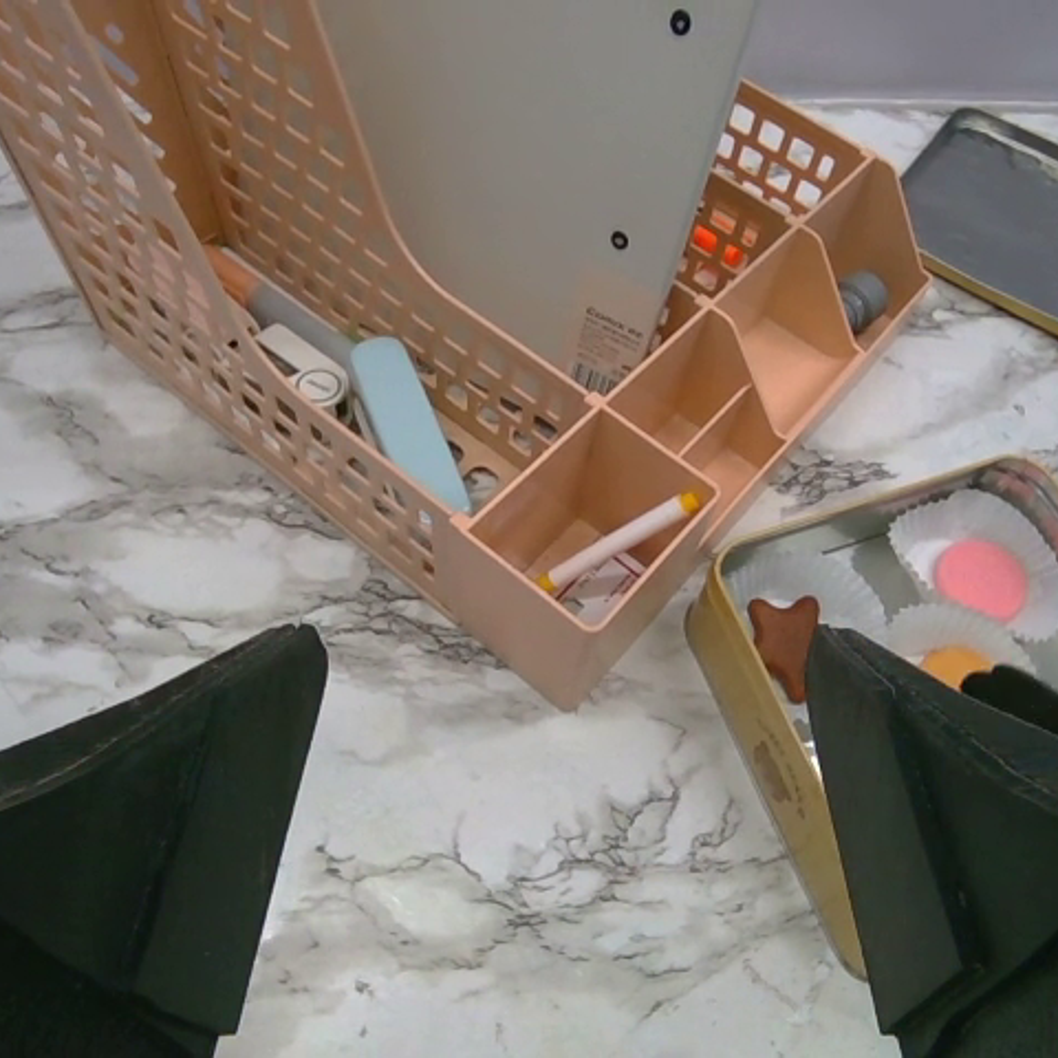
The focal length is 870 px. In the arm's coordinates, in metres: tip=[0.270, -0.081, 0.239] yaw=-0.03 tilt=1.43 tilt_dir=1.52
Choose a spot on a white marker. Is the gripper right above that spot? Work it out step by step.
White marker: at (677, 508)
Going straight down, the gripper lands at: (506, 889)
Gap right in the image ≈ 0.058 m
Gap up in the image ≈ 0.132 m
Image right, in the arm's axes = (cos(yaw), sin(yaw)) = (cos(-0.03), sin(-0.03)) = (1.000, -0.030)
Image up, in the arm's axes = (-sin(yaw), cos(yaw)) = (0.030, 1.000)
Move = gap right · image right + gap up · image up = 0.058 · (1.000, -0.030) + 0.132 · (0.030, 1.000) = (0.062, 0.130) m
New position = tip + move = (0.270, -0.081) + (0.062, 0.130) = (0.332, 0.049) m
Length of the move = √(0.062² + 0.130²) = 0.144 m
Lined up (within 0.02 m)? 0.144 ≥ 0.02, so no
